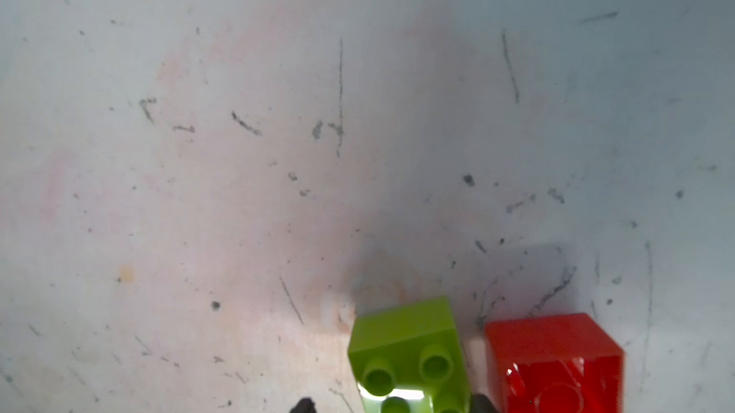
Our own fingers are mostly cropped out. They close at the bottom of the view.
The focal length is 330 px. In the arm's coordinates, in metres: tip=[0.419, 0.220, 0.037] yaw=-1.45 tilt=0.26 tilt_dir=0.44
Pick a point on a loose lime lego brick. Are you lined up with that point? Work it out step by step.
Loose lime lego brick: pixel (410, 391)
Where the gripper would land: (386, 410)
Offset right in the image: about 0.007 m
Offset up in the image: about 0.005 m
Image right, in the arm's axes = (cos(yaw), sin(yaw)) = (cos(-1.45), sin(-1.45)) = (0.121, -0.993)
Image up, in the arm's axes = (-sin(yaw), cos(yaw)) = (0.993, 0.121)
Move = offset right * image right + offset up * image up = 0.007 * (0.121, -0.993) + 0.005 * (0.993, 0.121) = (0.006, -0.006) m
New position = tip + move = (0.419, 0.220) + (0.006, -0.006) = (0.425, 0.214) m
Length of the move = sqrt(0.006^2 + (-0.006)^2) = 0.008 m
Lined up (within 0.02 m)? 0.008 < 0.02, so yes
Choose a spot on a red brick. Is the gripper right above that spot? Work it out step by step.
Red brick: pixel (559, 376)
Where the gripper would land: (386, 410)
Offset right in the image: about 0.048 m
Offset up in the image: about 0.012 m
Image right, in the arm's axes = (cos(yaw), sin(yaw)) = (cos(-1.45), sin(-1.45)) = (0.121, -0.993)
Image up, in the arm's axes = (-sin(yaw), cos(yaw)) = (0.993, 0.121)
Move = offset right * image right + offset up * image up = 0.048 * (0.121, -0.993) + 0.012 * (0.993, 0.121) = (0.018, -0.046) m
New position = tip + move = (0.419, 0.220) + (0.018, -0.046) = (0.437, 0.174) m
Length of the move = sqrt(0.018^2 + (-0.046)^2) = 0.049 m
Lined up (within 0.02 m)? 0.049 >= 0.02, so no
